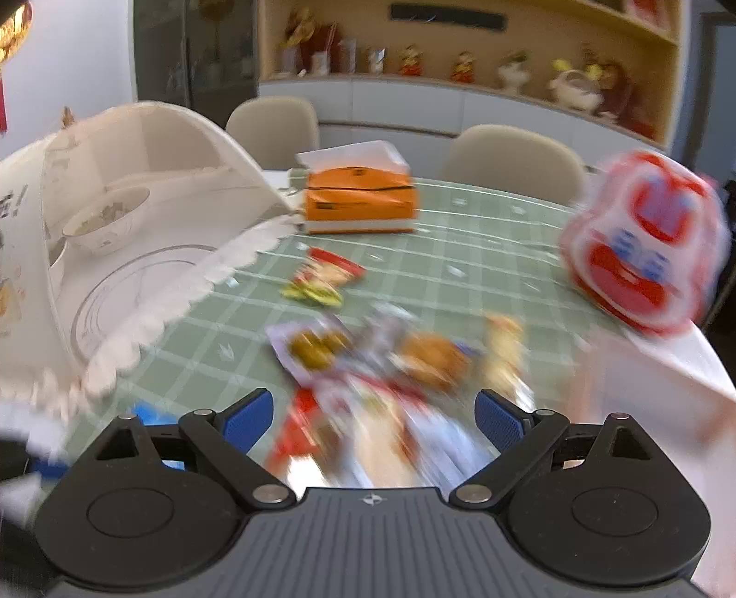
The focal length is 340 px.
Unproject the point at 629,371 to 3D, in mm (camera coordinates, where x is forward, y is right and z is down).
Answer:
(234, 230, 62)

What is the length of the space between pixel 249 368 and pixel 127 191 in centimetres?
44.2

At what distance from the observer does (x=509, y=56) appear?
1.101 meters

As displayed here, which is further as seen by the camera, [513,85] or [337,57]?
[337,57]

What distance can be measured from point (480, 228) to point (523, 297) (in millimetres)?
167

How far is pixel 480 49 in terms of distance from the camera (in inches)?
44.50

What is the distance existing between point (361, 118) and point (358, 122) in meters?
0.020

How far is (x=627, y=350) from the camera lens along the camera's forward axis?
9.08 inches

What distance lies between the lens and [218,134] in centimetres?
43.0

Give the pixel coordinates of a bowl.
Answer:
[106,220]

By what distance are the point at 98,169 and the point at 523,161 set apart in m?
0.920

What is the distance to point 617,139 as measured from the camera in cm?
95.4

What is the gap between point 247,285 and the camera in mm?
384

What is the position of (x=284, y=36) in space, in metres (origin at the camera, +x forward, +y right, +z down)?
(1.221, -0.387, -1.219)

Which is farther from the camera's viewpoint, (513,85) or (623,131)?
(513,85)

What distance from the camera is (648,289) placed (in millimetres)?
306

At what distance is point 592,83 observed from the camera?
0.956m

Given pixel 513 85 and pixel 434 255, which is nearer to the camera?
pixel 434 255
